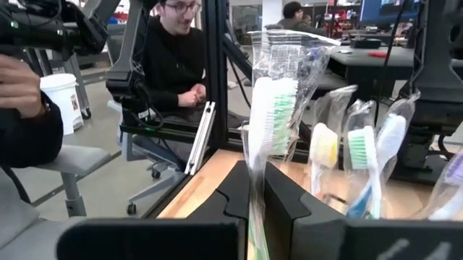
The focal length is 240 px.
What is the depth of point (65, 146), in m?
0.659
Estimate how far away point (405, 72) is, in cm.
71.7
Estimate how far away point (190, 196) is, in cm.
38.1
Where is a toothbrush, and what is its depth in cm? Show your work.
Location: (323, 141)
Edge pixels: (311, 161), (336, 161)
Apparent size = 336 - 311 = 25 px
Actual size ≈ 1.8 cm
Distance = focal length * actual size / apparent size = 240 * 1.8 / 25 = 17.3 cm
